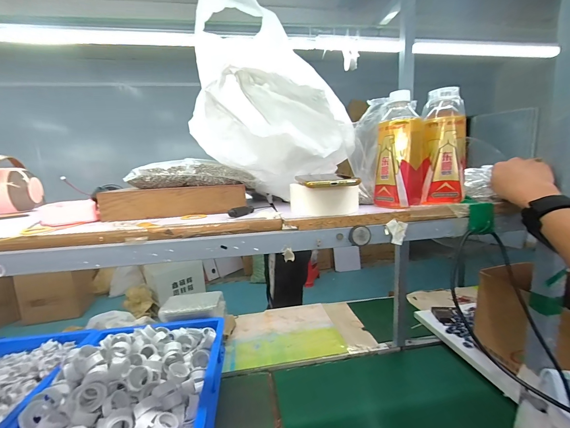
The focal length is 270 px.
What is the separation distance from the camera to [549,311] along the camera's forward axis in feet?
1.535

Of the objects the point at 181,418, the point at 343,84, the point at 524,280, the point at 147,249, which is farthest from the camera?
the point at 343,84

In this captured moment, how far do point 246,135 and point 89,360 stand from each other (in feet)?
2.324

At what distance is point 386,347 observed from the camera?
2.997 feet

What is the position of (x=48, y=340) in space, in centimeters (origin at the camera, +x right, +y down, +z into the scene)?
(-73.0, 38.9, 83.2)

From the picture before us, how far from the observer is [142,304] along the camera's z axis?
2442 millimetres

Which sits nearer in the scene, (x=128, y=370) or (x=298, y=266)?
(x=128, y=370)

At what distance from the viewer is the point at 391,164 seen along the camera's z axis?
0.424 metres

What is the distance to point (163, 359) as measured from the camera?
741 millimetres

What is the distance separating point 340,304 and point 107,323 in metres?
1.308

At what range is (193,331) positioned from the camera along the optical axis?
867mm

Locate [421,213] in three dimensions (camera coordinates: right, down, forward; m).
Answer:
(0.210, -0.002, 0.415)

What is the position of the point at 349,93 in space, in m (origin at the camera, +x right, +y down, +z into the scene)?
(0.242, -0.454, 1.013)

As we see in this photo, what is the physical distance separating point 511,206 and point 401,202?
0.548 feet

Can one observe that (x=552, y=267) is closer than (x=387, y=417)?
Yes

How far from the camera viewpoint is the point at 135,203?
427 mm

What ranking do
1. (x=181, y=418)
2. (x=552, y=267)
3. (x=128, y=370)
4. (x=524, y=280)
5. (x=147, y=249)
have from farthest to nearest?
(x=128, y=370) > (x=181, y=418) > (x=524, y=280) > (x=552, y=267) > (x=147, y=249)

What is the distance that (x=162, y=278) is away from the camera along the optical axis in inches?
104.74

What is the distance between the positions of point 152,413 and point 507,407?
34.14 inches

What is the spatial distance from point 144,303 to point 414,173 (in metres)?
2.662

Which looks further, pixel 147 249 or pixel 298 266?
pixel 298 266

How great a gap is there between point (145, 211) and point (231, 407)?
0.599 metres

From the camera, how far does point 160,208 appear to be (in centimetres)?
44.1
